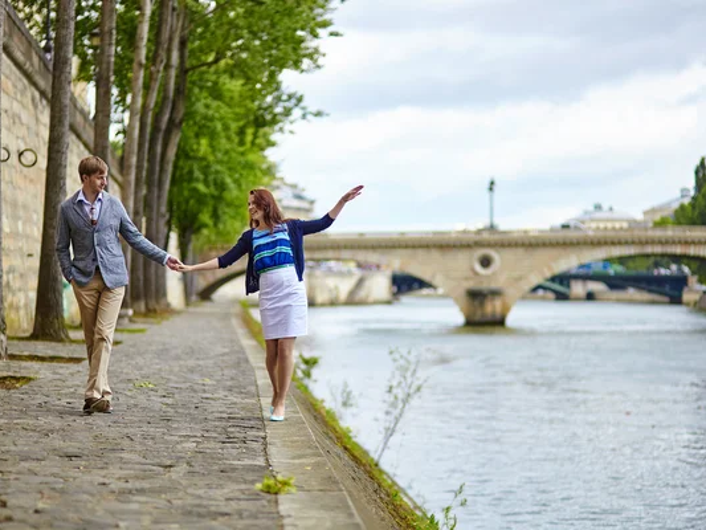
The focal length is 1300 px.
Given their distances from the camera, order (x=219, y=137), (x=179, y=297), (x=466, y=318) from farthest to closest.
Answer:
(x=466, y=318)
(x=179, y=297)
(x=219, y=137)

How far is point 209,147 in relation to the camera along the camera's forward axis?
34.9 metres

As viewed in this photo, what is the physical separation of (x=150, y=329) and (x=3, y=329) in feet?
34.5

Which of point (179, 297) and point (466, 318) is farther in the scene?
point (466, 318)

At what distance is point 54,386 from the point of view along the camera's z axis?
9658mm

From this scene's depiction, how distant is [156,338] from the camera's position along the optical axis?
18694mm

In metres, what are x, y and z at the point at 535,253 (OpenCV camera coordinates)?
(8.47, -0.52, 60.41)

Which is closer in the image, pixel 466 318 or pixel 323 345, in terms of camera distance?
pixel 323 345

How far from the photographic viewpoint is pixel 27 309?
17518 mm

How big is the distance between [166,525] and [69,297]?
1845 cm

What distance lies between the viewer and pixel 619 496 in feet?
37.9

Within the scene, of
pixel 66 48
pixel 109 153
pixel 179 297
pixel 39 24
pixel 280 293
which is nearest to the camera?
pixel 280 293

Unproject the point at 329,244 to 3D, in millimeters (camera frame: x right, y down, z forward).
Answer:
(-1096, -944, 59979)

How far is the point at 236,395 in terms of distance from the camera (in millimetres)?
9718

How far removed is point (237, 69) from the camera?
91.6 feet

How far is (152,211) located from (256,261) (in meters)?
20.5

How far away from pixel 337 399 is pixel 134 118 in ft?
19.7

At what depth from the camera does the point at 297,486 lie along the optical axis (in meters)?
5.30

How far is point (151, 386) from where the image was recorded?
10.3 m

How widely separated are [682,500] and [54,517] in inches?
308

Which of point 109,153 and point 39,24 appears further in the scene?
point 39,24

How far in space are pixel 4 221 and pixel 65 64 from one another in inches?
96.7

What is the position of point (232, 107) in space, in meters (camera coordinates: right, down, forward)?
(-2.92, -3.81, 31.65)
